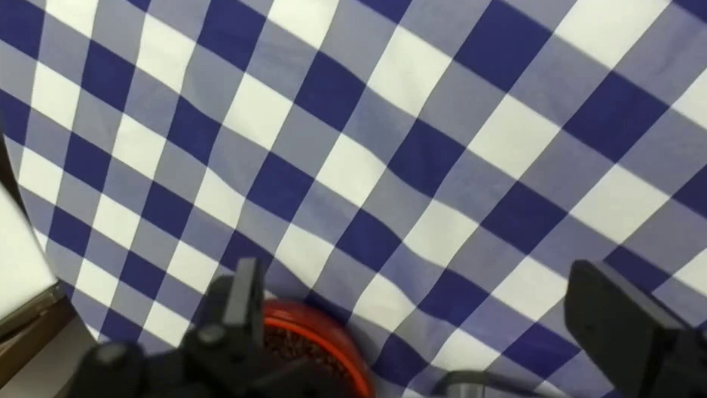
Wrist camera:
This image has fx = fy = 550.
**Which object, the spot at pixel (x=332, y=185) or the spot at pixel (x=26, y=310), has more distance to the camera? Tell me briefly.**
The farther one is the spot at pixel (x=26, y=310).

**How far is the toaster at (x=469, y=391) beyond the spot at pixel (x=613, y=182) as seen from the camera? Tell me briefly.**
7.0 cm.

**Depth estimate for the spot at pixel (x=583, y=244), please. Tell me briefly.**
Roughly 39.8 cm.

